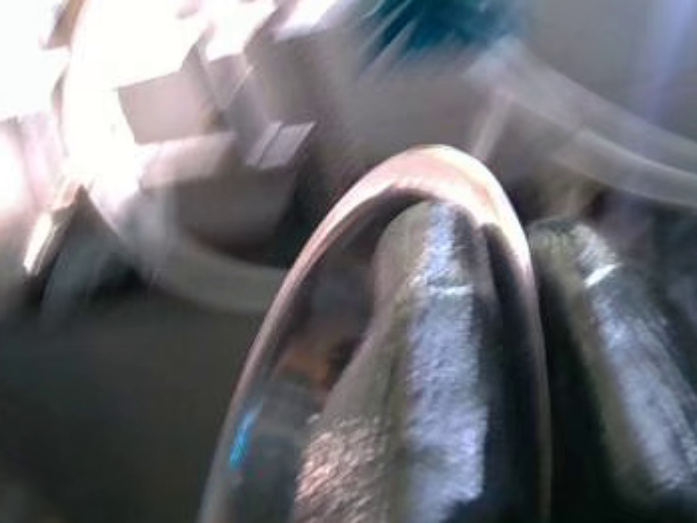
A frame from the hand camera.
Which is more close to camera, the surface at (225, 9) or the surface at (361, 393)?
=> surface at (361, 393)
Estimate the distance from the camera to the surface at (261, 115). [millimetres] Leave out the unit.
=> 448
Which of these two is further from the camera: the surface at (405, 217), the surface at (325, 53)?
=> surface at (325, 53)
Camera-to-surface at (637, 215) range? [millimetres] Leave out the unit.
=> 373
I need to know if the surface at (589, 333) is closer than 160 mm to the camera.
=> yes
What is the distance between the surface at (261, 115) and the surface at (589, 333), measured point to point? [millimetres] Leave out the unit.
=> 396
